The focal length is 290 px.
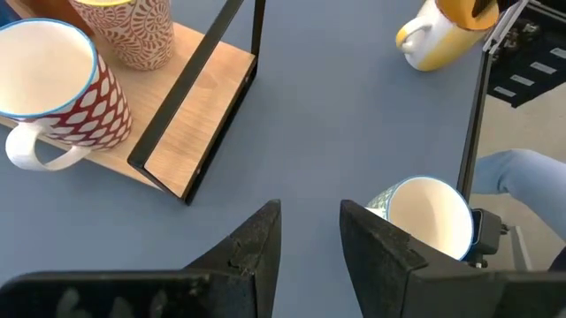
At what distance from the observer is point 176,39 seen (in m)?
0.35

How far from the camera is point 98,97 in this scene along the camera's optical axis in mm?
229

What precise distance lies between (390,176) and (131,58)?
13.57 inches

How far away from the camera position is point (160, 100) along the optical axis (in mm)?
329

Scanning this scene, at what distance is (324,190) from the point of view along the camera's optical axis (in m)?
0.37

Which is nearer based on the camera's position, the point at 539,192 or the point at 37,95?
the point at 37,95

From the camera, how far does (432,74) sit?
1.442 ft

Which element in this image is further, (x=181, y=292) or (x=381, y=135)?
(x=381, y=135)

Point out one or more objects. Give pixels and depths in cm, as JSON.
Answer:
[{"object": "orange mug", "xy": [435, 40], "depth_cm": 37.6}]

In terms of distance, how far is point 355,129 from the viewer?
397 mm

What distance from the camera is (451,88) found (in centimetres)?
43.7

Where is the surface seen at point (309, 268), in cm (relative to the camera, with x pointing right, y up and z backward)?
(2.9, -12.7, -33.9)

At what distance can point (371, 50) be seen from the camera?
0.44 m

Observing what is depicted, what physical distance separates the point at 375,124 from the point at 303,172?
12.7cm

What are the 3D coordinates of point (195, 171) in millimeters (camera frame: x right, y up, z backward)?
(-99, -11, -318)

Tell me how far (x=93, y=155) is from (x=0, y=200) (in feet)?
0.42

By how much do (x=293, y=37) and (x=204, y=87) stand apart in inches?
6.67

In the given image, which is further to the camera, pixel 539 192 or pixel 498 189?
pixel 498 189
